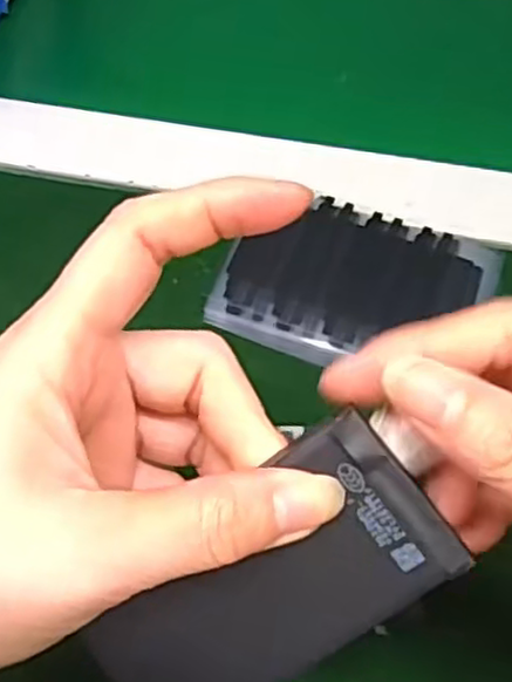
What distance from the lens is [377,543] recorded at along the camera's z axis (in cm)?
18.5

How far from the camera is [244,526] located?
0.17 m

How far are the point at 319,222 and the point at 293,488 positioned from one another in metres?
0.18

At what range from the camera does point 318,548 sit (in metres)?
0.19

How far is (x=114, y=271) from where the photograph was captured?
0.18 m

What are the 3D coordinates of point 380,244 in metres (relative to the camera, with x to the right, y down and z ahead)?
(0.050, -0.040, 0.335)

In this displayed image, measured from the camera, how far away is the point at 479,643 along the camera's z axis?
268mm

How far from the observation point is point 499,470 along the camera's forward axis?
0.17m

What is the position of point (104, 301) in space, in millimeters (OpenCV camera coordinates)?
(-35, -9, 178)

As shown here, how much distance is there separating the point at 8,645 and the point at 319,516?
2.85 inches

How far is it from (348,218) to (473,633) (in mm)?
168

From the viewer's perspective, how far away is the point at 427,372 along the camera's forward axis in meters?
0.17

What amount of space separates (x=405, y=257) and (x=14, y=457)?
0.21m

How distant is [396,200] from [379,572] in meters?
0.21

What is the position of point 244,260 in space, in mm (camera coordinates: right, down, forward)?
(-6, -33, 324)

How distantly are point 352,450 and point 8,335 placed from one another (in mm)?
83

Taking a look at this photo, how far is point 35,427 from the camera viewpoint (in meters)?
0.17

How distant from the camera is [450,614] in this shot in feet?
0.88
